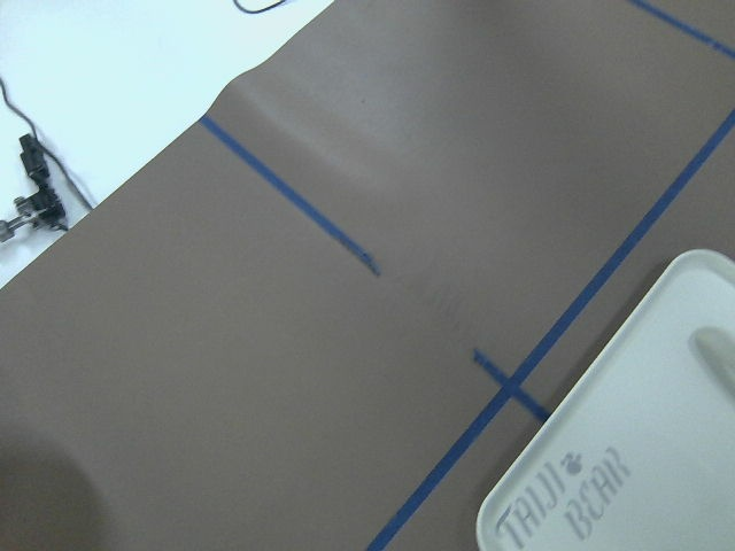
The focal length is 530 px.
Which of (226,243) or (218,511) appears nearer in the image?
(218,511)

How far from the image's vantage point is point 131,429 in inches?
17.47

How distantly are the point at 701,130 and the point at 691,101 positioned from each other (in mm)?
33

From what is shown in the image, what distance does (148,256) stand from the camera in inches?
19.61

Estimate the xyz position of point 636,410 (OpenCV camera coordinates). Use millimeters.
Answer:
(211, 104, 420)

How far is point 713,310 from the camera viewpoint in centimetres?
44.3

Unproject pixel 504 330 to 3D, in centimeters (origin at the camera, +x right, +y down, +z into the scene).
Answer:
(11.5, 4.3, 45.1)

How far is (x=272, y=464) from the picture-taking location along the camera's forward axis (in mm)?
427

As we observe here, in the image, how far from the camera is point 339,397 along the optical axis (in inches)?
17.36

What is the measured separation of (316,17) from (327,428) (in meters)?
0.435

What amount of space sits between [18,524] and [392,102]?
49.5cm

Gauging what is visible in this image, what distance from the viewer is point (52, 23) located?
1.998 feet

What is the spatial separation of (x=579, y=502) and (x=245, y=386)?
0.277 m

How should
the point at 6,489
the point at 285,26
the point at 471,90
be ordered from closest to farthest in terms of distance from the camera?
the point at 6,489, the point at 471,90, the point at 285,26

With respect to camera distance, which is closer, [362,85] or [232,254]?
[232,254]

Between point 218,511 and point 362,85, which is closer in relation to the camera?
point 218,511

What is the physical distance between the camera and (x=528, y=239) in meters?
0.478

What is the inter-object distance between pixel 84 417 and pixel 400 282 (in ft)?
0.957

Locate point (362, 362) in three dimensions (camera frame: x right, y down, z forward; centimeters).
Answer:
(-0.5, 7.0, 45.0)

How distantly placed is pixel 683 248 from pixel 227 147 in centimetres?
43.4

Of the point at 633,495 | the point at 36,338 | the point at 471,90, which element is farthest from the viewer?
the point at 471,90

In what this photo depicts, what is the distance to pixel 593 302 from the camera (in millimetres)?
454

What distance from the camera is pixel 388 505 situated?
41.0 cm
